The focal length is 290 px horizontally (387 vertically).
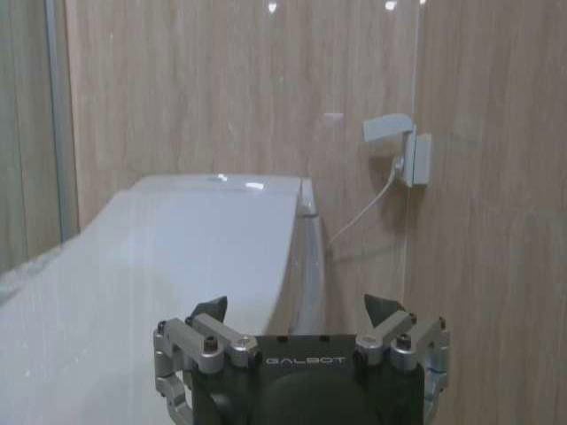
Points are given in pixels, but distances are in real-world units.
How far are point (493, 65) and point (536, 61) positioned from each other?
0.314 ft

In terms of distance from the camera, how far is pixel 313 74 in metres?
0.84

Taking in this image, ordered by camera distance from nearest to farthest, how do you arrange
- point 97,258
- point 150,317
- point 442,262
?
point 150,317 < point 97,258 < point 442,262

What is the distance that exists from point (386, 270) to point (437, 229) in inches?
8.65

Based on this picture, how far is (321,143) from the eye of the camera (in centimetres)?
85.3

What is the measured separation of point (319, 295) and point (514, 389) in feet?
1.19

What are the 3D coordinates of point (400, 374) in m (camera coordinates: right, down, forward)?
(0.046, 0.047, 0.113)

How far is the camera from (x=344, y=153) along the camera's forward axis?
2.773 feet

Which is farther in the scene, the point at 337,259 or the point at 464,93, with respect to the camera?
the point at 337,259

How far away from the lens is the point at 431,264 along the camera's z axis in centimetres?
61.7

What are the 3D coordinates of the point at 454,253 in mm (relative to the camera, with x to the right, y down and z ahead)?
(309, 54, 523)

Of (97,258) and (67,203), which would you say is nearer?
(97,258)

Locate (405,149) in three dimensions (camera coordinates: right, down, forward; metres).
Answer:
(0.289, -0.118, 0.689)

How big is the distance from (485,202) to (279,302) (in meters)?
0.33

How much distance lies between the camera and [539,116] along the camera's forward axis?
13.14 inches

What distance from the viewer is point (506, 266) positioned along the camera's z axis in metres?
0.38

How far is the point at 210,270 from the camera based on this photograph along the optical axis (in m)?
0.41

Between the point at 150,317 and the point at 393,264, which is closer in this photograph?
the point at 150,317

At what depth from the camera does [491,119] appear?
429 mm

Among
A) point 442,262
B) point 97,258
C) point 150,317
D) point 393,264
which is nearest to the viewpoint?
point 150,317

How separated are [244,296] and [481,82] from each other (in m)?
0.45

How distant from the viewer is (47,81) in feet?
2.98

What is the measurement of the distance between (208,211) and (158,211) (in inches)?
3.81
